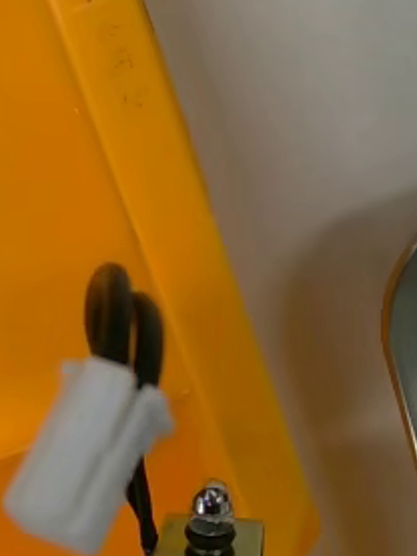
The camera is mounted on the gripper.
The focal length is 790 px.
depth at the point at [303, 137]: 22.7 cm
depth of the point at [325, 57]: 21.9 cm
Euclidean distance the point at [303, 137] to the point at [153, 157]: 8.2 cm
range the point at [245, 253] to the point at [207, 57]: 5.9 cm
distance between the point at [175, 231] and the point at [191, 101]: 7.1 cm
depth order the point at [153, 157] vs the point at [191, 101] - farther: The point at [191, 101]
